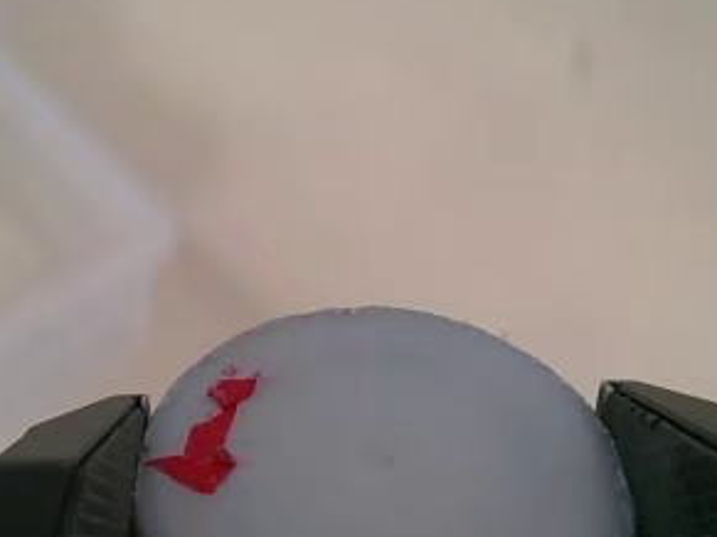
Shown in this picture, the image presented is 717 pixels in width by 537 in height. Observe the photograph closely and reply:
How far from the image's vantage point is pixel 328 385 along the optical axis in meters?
0.102

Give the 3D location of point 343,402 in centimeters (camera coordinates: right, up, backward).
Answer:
(-0.2, -1.4, -10.0)

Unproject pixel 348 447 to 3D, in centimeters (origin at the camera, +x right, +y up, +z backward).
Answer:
(-0.1, -1.8, -9.5)

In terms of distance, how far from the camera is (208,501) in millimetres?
90

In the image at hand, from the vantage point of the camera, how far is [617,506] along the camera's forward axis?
0.094 metres

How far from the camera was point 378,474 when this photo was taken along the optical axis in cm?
9.3

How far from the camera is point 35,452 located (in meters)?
0.080

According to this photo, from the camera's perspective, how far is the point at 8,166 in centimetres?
27.4

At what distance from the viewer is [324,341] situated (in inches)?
4.21

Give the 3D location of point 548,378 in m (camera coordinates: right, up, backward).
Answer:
(0.020, -0.012, -0.105)

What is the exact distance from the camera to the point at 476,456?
0.313 ft

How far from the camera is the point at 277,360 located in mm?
104
